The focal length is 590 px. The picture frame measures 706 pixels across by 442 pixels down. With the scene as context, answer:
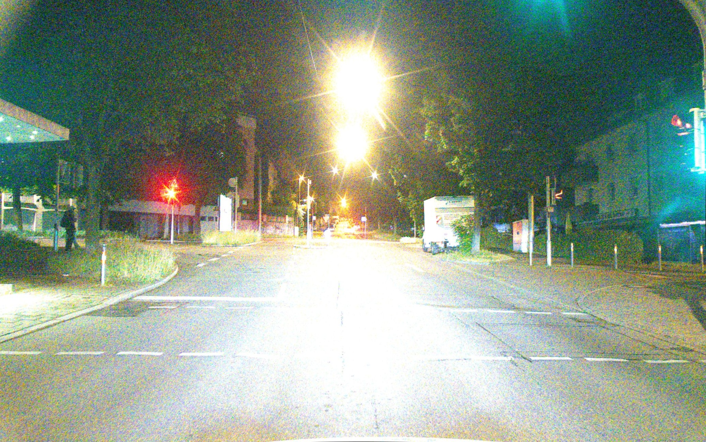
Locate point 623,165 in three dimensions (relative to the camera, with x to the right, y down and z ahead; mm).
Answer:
(17826, -3326, 39915)

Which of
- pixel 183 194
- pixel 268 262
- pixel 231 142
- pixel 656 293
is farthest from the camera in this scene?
pixel 231 142

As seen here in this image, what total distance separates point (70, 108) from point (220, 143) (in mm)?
34741

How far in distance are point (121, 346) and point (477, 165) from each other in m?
21.0

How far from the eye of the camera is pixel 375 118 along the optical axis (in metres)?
45.2

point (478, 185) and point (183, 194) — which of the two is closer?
point (478, 185)

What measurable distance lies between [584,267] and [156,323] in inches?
671

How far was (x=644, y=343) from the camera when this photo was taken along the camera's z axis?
8.13 m

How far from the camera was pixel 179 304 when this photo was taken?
37.9 feet

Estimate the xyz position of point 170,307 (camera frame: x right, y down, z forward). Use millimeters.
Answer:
(-3494, 1580, 11027)

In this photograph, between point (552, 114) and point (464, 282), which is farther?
point (552, 114)

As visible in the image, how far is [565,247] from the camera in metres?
28.6

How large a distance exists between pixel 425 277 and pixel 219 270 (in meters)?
6.76

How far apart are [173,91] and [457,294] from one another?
483 inches

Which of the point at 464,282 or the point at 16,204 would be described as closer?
the point at 464,282

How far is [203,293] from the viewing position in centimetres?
1324

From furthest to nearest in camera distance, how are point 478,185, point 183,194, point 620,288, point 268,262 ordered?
point 183,194
point 478,185
point 268,262
point 620,288

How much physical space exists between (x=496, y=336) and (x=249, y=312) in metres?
4.40

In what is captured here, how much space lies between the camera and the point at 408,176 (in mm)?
44941

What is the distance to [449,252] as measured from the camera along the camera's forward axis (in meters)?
29.9

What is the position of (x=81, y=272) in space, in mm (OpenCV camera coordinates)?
(-7184, 1366, 15369)

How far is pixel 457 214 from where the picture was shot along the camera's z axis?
31.4 m

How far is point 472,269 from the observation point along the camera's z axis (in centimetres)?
2200
